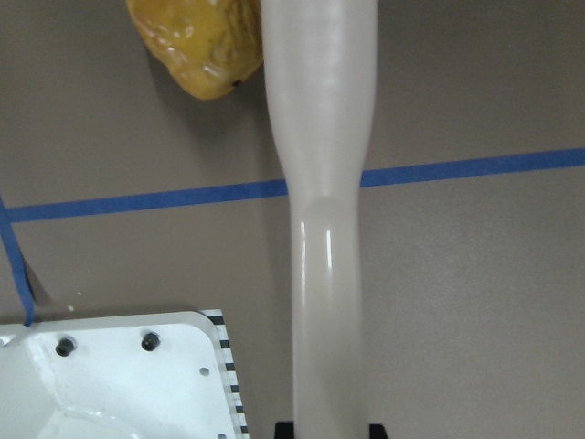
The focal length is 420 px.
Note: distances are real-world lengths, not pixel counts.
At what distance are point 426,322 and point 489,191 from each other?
3.70 inches

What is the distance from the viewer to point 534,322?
27.3cm

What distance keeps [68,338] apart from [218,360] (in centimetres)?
10.2

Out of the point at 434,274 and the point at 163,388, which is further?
the point at 163,388

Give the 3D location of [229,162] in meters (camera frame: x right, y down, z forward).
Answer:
(-0.038, -0.033, 0.249)

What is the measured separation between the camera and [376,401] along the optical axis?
0.995ft

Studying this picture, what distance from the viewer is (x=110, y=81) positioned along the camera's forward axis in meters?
0.238

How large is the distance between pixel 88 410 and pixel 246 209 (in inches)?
7.58

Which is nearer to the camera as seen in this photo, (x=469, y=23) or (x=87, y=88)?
(x=469, y=23)

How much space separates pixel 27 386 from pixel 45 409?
0.081 ft

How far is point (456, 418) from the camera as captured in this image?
30.4cm

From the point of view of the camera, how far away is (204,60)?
182 millimetres

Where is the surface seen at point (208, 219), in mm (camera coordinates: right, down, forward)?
(-53, 1, 263)

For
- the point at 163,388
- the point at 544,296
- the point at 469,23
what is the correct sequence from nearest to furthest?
1. the point at 469,23
2. the point at 544,296
3. the point at 163,388

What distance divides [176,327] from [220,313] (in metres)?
0.030

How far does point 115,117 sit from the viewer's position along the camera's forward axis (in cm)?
24.4

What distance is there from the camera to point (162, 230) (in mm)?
268

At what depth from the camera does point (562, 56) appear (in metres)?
0.218

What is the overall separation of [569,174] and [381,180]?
106 millimetres

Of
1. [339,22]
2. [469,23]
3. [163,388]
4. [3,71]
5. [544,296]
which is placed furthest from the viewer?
[163,388]

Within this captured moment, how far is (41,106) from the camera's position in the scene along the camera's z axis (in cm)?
24.5

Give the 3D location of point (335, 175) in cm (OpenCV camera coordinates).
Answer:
(1.2, -1.3, 12.6)
